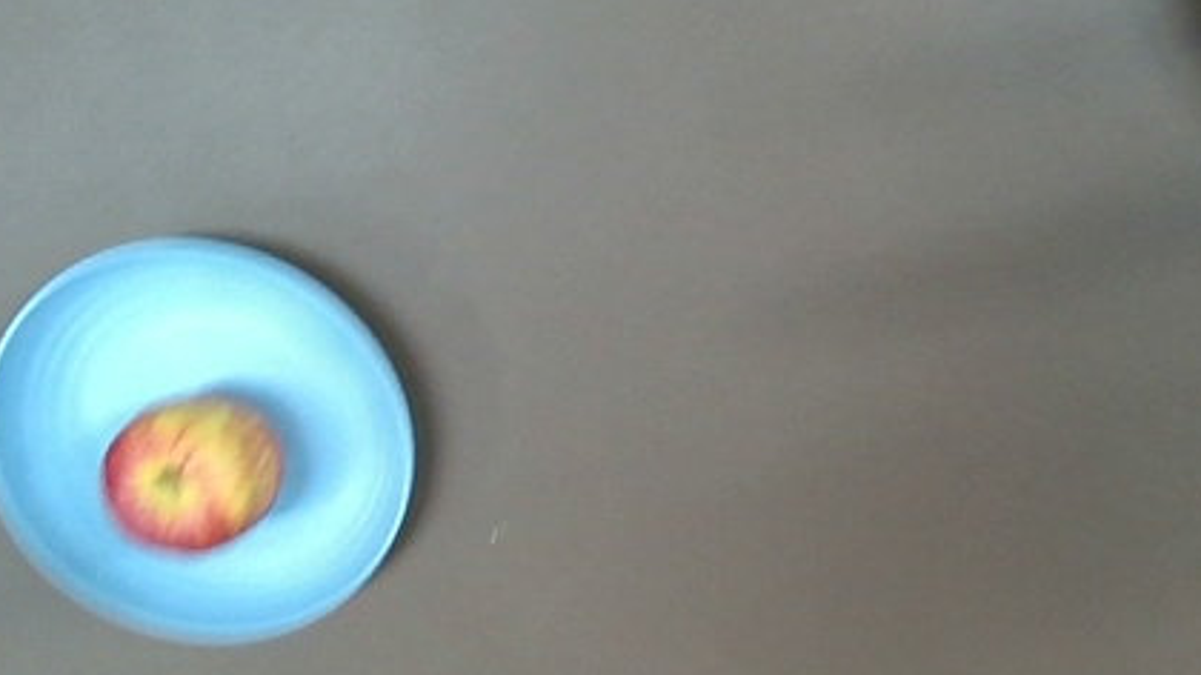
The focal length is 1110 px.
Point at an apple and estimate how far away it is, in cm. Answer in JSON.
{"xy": [195, 467], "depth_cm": 49.0}
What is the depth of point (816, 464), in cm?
58.2
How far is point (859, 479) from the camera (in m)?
0.59
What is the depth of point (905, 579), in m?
0.60
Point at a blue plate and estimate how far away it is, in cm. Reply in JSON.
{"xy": [150, 324], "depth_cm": 52.7}
